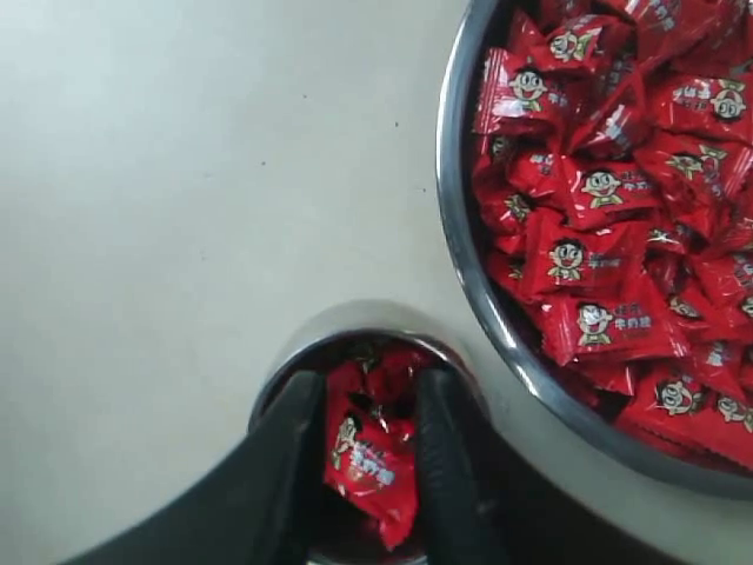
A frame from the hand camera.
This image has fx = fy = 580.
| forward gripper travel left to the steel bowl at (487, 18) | 4.4 inches |
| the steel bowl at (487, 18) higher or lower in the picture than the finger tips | Higher |
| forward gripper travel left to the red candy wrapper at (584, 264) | 3.3 inches |
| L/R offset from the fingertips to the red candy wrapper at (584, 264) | Right by 2.9 inches |
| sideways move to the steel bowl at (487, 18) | Right by 1.6 inches |
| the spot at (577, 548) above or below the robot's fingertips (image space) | Below |
